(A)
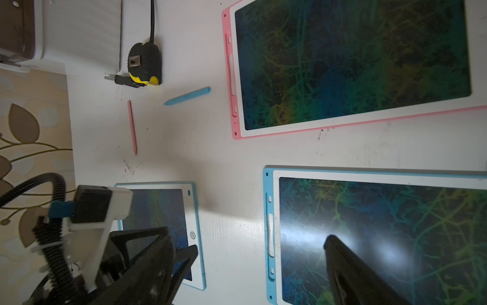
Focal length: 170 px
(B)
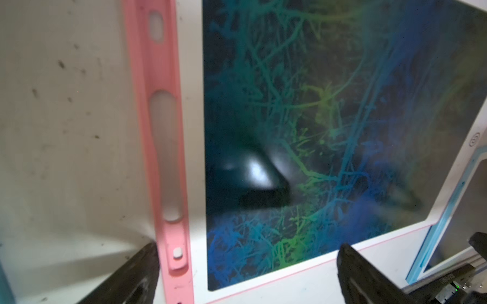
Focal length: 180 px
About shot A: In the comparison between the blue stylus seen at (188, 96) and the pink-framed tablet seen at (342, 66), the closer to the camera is the pink-framed tablet.
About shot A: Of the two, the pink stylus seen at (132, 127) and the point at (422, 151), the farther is the pink stylus seen at (132, 127).
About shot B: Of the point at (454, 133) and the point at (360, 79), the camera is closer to the point at (360, 79).
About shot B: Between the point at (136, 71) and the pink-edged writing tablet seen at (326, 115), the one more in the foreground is the point at (136, 71).
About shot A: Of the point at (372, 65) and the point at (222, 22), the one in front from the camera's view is the point at (372, 65).
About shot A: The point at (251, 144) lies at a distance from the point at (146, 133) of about 25.4 centimeters.
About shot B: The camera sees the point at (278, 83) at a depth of 8.5 centimeters.
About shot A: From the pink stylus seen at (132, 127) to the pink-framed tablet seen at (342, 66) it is 41.9 centimeters.
